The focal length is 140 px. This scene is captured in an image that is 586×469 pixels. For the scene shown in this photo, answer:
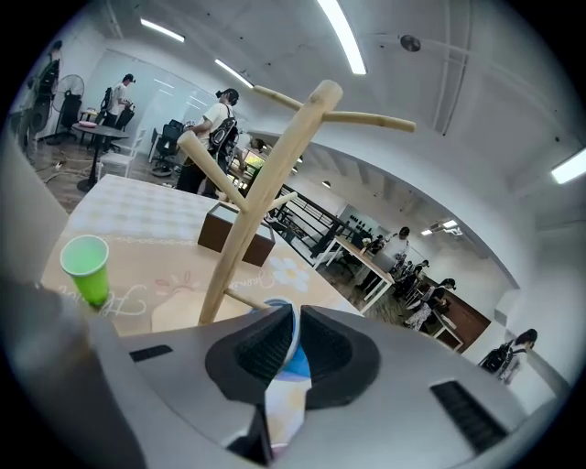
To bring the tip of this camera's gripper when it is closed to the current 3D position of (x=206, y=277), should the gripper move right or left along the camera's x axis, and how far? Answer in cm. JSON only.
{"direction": "left", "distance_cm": 19.0}

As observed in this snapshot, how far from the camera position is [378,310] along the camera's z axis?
251.5 centimetres

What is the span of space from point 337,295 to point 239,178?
271.6 cm

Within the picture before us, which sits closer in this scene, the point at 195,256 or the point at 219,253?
the point at 195,256

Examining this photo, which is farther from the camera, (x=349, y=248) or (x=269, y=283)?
(x=349, y=248)

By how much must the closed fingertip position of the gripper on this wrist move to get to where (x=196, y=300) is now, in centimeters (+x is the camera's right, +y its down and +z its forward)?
(-16.9, 6.0, 9.4)

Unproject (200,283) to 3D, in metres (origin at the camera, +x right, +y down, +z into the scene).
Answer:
(-0.198, 0.096, 0.244)

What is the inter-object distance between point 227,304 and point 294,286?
23.4cm

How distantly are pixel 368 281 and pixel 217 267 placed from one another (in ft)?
11.218

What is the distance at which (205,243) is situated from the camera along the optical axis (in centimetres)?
33.9

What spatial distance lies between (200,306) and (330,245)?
7.626 feet

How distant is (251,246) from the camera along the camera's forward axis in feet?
1.254

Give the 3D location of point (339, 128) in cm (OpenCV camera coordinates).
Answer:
(98.8, -248.5, 261.9)

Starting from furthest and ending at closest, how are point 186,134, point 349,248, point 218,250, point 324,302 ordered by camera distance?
point 349,248
point 324,302
point 218,250
point 186,134

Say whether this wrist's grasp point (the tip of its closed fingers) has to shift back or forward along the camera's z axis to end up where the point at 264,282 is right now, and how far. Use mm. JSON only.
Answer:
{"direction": "forward", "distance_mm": 262}

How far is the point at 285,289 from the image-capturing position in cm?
39.5

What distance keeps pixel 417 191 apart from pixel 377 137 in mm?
1328

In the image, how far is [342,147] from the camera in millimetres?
2609

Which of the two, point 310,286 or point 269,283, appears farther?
point 310,286

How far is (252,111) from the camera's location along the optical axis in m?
3.899

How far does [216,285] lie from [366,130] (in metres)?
3.539

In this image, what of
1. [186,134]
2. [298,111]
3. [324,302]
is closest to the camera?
[186,134]

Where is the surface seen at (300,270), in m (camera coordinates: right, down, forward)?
(0.019, 0.135, 0.548)

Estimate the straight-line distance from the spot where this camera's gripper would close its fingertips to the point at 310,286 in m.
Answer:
0.404

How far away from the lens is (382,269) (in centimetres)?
214.8

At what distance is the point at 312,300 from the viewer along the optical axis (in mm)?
415

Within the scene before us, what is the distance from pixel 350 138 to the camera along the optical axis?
8.237 ft
